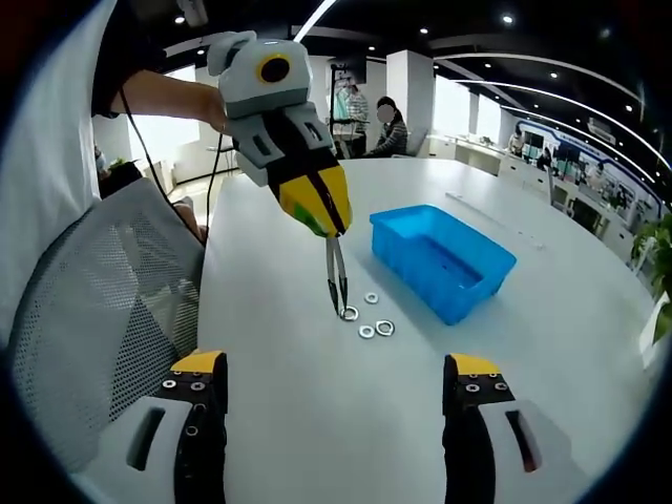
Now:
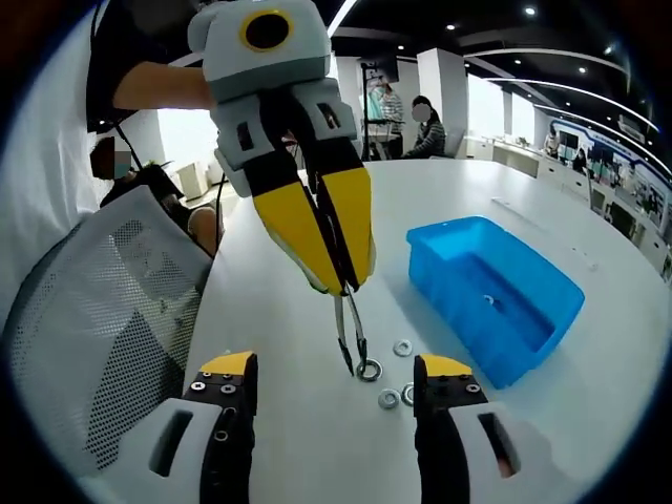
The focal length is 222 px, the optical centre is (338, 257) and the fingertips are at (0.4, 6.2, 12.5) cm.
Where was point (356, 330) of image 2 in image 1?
[339, 274]
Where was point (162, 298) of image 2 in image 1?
[163, 280]
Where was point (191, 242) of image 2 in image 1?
[186, 229]
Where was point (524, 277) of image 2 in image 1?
[466, 250]
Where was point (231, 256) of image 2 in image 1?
[220, 243]
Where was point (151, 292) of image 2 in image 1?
[152, 275]
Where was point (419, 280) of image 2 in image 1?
[380, 252]
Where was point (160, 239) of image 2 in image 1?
[158, 227]
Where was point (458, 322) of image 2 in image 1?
[413, 281]
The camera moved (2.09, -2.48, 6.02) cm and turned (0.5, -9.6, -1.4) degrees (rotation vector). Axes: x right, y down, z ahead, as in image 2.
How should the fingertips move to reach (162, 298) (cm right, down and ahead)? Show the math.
Match in image 1: (163, 280)
Lens distortion: too large to triangulate
Depth ≈ 19.2 cm
Right of the camera ≈ -20.1 cm
Down from the camera ≈ 4.8 cm
From the fingertips = (right, down, depth) - fingertips = (-20.1, 4.8, 19.2) - (0.4, 6.2, 12.5) = (-20.5, -1.4, 6.7) cm
Would closing now pinch that exact spot? no
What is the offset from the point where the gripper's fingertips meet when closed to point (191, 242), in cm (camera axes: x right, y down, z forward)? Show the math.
Match in image 1: (186, 229)
Lens distortion: too large to triangulate
Depth ≈ 26.5 cm
Right of the camera ≈ -20.7 cm
Down from the camera ≈ -2.1 cm
From the fingertips = (right, down, depth) - fingertips = (-20.7, -2.1, 26.5) - (0.4, 6.2, 12.5) = (-21.1, -8.3, 14.0) cm
Would closing now pinch that exact spot? no
